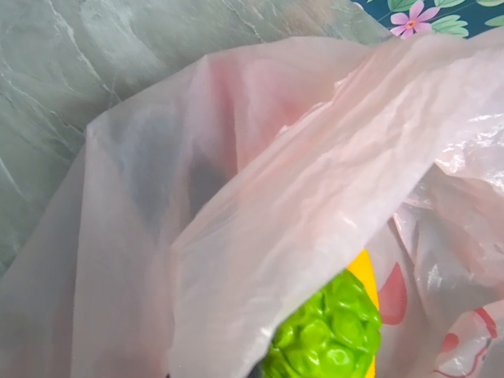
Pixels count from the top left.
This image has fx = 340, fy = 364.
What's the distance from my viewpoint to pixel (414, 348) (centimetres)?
Estimated at 27.8 centimetres.

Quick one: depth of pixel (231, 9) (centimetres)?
Depth: 29.2 centimetres.

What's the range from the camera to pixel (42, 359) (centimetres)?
12.7 centimetres, roughly.

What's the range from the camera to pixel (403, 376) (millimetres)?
Somewhere near 263 millimetres.

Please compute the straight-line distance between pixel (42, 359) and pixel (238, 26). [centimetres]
Best guess: 26.5 centimetres.

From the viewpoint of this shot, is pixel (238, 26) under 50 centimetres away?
yes

